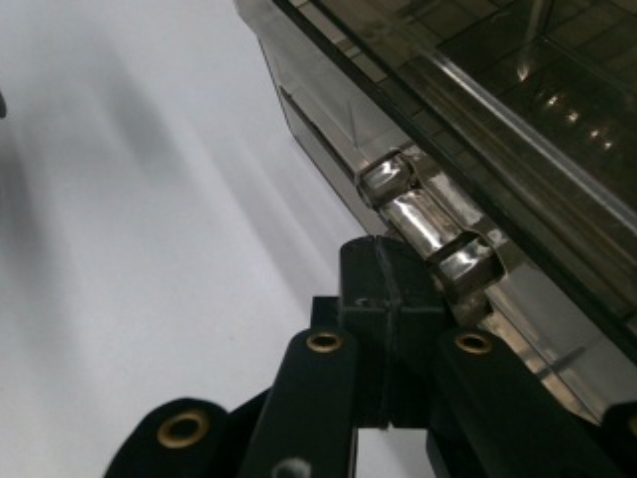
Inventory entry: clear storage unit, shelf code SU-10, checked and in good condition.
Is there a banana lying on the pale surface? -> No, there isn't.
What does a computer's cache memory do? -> Keeps frequently used data quickly accessible.
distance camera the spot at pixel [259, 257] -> ~19.5 cm
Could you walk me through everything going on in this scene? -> A black gripper with brass-coloured rings at its joints reaches up from the bottom of the view, its jaws closed. Just beyond the jaws is a see-through, box-like container with a shiny handle-like piece on its side. Both are over a plain, pale surface with soft shadows.
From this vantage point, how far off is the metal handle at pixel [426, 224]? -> ~8.8 cm
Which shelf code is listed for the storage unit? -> SU-10
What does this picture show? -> It shows a black gripper close to the shiny, handle-like part of a clear container on a pale surface.
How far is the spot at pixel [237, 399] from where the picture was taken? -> ~16.7 cm
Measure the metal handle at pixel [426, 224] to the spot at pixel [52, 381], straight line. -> ~18.0 cm
